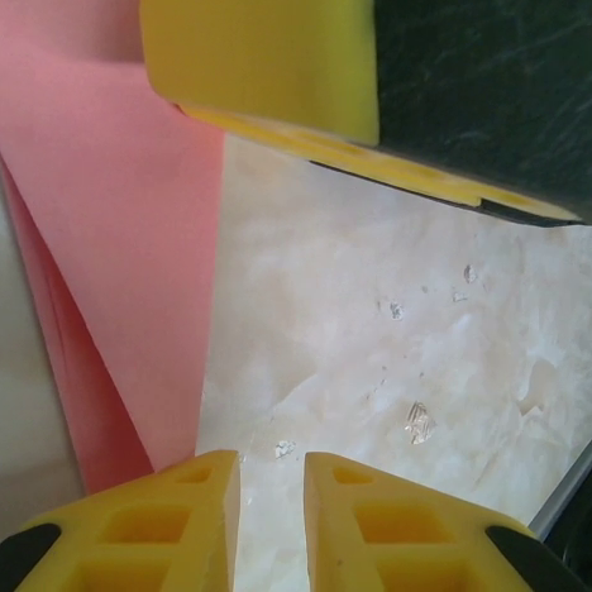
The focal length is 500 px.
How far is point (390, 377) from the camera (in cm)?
15.2
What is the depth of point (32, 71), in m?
0.08
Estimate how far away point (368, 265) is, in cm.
13.9
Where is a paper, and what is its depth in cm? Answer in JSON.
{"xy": [111, 175], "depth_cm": 8.7}
